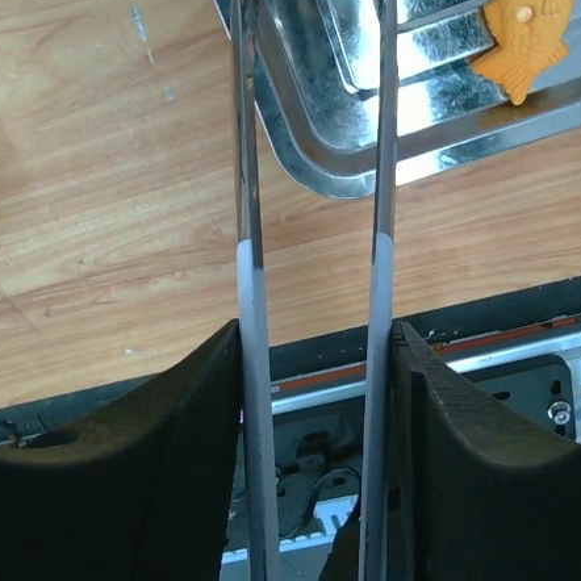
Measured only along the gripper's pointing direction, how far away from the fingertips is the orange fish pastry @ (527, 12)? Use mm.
151 mm.
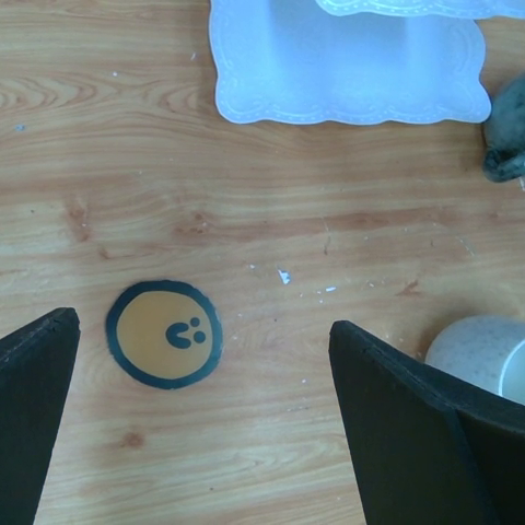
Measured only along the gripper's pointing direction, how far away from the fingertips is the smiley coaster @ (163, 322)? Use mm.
119 mm.
